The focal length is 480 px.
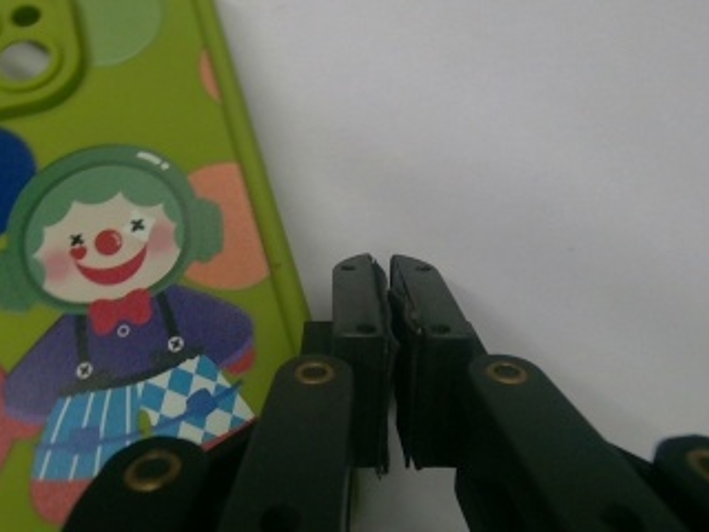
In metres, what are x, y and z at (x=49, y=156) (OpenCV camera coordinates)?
(-0.061, -0.022, 0.094)

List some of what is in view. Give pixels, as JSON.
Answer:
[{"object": "phone case", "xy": [80, 275]}]

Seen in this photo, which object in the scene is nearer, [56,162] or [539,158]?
[56,162]

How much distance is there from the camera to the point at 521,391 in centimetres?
6.6

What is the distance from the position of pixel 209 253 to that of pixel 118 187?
0.022 meters

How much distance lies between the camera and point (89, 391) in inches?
3.32

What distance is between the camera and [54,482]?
3.14 inches

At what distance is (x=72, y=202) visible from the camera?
92 mm

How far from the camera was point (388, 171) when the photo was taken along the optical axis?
0.423 ft

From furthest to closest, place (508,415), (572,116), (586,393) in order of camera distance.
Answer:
(572,116), (586,393), (508,415)

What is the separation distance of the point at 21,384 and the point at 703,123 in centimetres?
18.2

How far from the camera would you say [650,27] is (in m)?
0.152

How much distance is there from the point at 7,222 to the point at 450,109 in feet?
0.364

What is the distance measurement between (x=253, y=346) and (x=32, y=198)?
5.3cm

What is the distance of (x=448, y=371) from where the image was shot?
0.075 meters

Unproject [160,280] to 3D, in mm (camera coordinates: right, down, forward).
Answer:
(-37, 3, 91)

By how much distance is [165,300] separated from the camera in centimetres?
9.0

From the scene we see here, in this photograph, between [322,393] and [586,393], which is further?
[586,393]
